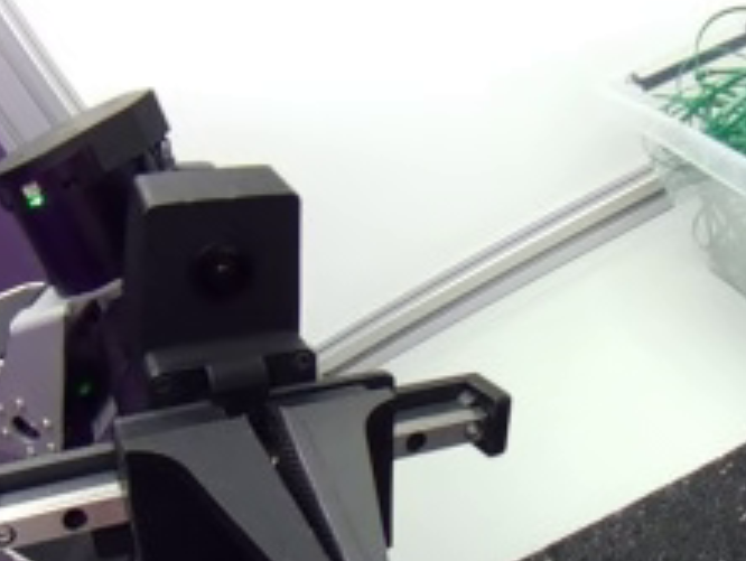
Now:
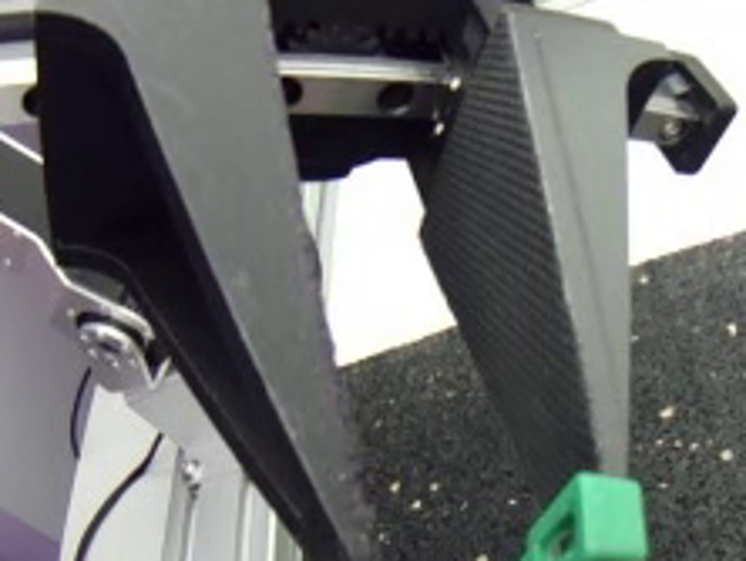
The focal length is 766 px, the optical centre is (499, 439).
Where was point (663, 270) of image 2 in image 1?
[564, 551]
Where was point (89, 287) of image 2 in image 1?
out of view
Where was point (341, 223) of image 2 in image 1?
hidden
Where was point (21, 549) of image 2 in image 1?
out of view
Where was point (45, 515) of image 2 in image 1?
out of view
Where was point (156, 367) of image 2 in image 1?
out of view
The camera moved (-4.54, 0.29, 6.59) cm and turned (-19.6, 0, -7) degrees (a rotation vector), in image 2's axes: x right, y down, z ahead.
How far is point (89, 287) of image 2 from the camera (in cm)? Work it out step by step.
In image 1: out of view, so can't triangulate
Depth by eye: about 30.6 cm
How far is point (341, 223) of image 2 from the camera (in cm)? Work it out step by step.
In image 1: hidden, so can't triangulate
Depth by eye: about 54.4 cm
